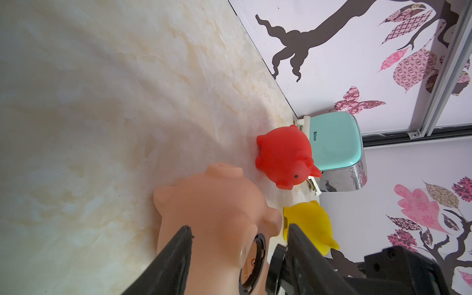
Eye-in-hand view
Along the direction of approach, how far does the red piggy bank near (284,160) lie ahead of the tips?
Approx. 7.5 inches
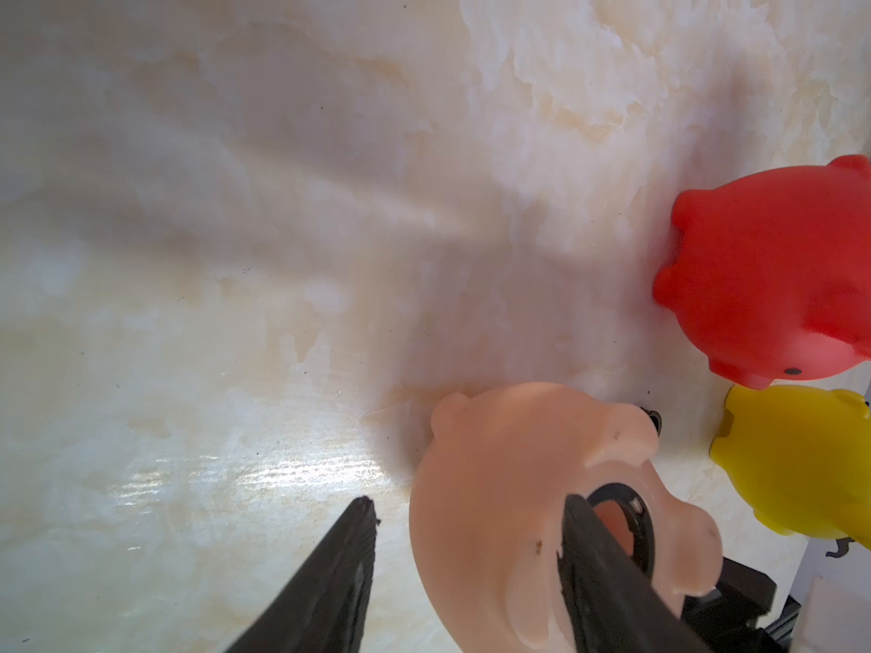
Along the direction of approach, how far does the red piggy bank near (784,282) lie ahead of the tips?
Approx. 4.1 inches
